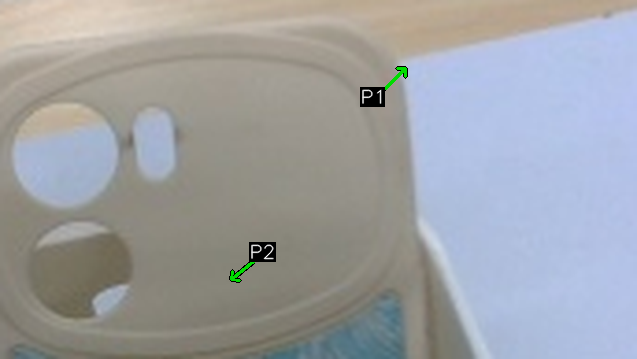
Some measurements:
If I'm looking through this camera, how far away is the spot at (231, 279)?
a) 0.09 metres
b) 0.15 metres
b
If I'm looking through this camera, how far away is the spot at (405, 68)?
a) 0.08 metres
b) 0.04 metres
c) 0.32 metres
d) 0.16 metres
c
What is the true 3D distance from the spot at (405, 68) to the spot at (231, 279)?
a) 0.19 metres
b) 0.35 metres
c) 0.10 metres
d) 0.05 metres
a
